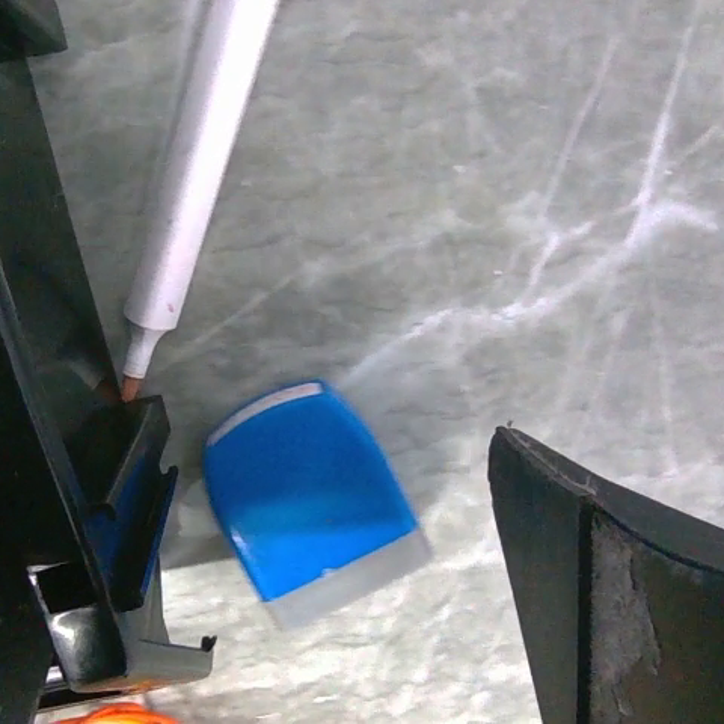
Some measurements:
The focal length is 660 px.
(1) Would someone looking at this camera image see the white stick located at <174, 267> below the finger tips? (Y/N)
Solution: N
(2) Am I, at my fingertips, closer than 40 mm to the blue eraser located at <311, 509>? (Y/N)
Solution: Y
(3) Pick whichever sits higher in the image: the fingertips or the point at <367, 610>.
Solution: the fingertips
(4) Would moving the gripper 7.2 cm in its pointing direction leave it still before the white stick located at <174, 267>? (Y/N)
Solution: N
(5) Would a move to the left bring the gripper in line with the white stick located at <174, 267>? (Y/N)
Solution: Y
